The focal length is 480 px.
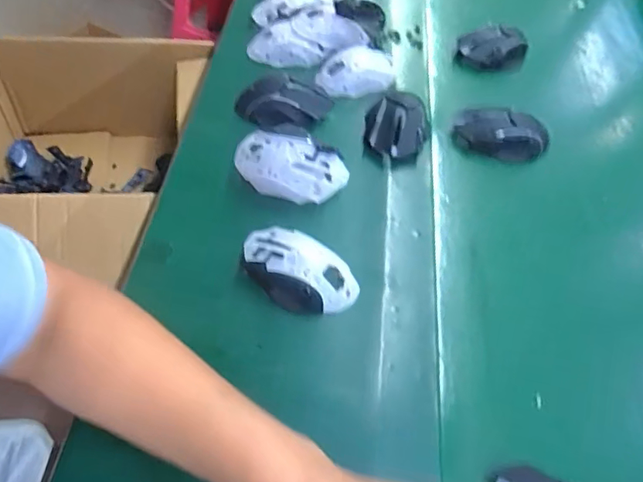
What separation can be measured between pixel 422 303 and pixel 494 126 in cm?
26.7

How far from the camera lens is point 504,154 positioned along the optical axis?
0.645 m

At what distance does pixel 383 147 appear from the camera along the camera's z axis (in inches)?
23.15

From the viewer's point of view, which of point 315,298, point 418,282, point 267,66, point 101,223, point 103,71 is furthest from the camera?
point 103,71

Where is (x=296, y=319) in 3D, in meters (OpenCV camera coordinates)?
(-0.026, 0.075, 0.450)

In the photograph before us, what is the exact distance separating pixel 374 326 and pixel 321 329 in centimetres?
5.0

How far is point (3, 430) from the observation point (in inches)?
16.13

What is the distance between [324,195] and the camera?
0.519 metres

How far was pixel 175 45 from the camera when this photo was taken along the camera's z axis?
81.5 centimetres

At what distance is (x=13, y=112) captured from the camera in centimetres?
83.5

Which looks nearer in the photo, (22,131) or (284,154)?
(284,154)

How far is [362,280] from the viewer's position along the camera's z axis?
0.483m

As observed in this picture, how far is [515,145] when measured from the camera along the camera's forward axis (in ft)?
2.051

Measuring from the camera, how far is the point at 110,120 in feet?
2.958

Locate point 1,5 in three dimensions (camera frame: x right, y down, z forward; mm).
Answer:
(-1234, -903, 1783)

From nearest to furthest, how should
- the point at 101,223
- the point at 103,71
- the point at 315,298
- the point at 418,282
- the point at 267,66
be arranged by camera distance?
the point at 315,298
the point at 418,282
the point at 101,223
the point at 267,66
the point at 103,71

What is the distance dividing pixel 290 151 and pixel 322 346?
7.89 inches

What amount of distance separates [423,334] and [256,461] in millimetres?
235

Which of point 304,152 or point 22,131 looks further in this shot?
point 22,131

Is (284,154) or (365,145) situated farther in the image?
(365,145)

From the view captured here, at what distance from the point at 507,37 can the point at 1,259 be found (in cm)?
71.0

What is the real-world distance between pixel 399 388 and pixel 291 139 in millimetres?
265

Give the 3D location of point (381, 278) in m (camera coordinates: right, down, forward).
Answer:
(0.056, 0.039, 0.485)
